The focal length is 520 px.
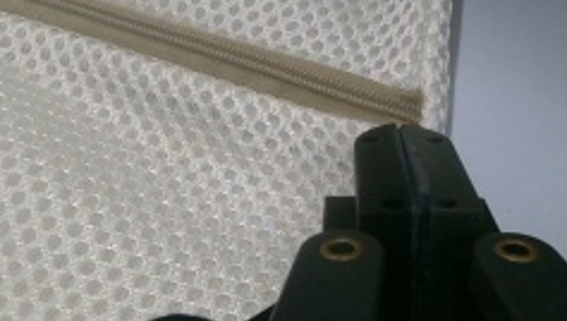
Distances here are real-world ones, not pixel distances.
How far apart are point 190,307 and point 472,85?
0.087 meters

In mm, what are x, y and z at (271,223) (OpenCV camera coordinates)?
(-2, 14, 115)

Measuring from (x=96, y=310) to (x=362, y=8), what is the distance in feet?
0.322

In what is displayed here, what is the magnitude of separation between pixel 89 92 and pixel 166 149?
0.087 ft

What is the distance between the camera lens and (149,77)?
133 mm

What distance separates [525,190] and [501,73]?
3.6 centimetres

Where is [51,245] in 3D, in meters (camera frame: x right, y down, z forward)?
(-0.048, 0.018, 0.116)

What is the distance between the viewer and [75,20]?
14.7cm

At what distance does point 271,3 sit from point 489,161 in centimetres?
7.1

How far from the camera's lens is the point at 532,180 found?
0.380 ft

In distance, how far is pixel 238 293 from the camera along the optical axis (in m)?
0.105

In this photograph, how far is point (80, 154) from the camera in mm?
128

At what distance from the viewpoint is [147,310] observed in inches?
4.27

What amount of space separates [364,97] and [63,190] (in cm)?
7.2

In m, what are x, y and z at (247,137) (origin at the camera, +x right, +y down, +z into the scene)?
(-0.008, -0.005, 0.124)

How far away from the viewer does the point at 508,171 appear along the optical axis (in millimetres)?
118

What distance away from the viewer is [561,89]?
12.9cm

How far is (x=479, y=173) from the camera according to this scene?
0.118 metres
